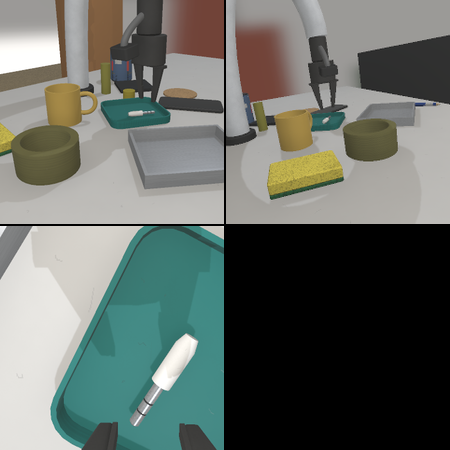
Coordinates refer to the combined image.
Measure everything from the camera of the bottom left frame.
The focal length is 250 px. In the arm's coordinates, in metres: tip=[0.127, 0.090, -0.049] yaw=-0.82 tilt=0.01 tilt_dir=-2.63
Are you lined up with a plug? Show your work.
Plug: pixel (166, 374)
Spot straight below the gripper: (147, 394)
Offset right in the picture ≈ 0.010 m
Offset up in the picture ≈ 0.015 m
Picture right, in the arm's axes = (cos(yaw), sin(yaw)) = (cos(-0.82), sin(-0.82)) = (0.682, -0.731)
Picture up, in the arm's axes = (-sin(yaw), cos(yaw)) = (0.731, 0.682)
Move = offset right * picture right + offset up * picture up = 0.010 * (0.682, -0.731) + 0.015 * (0.731, 0.682) = (0.018, 0.003) m
New position = tip + move = (0.127, 0.090) + (0.018, 0.003) = (0.145, 0.093) m
Distance to move = sqrt(0.018^2 + 0.003^2) = 0.018 m
Lined up (within 0.02 m)? 0.018 < 0.02, so yes
